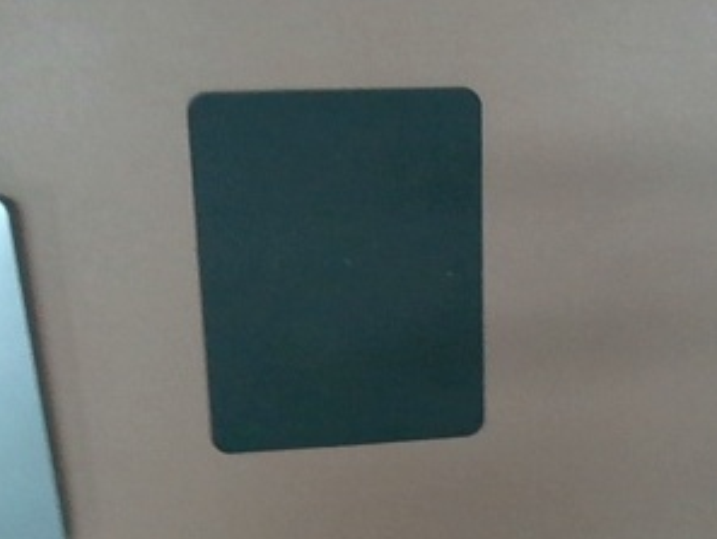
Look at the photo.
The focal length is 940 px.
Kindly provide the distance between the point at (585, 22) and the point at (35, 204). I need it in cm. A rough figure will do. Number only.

32

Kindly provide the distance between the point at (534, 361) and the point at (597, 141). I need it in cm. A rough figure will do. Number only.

14

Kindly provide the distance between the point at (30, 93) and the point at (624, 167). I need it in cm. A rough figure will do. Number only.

34

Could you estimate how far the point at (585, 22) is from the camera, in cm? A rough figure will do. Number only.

54

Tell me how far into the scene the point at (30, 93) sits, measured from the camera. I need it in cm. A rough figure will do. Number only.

52

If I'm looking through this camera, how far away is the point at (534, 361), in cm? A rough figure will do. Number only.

57

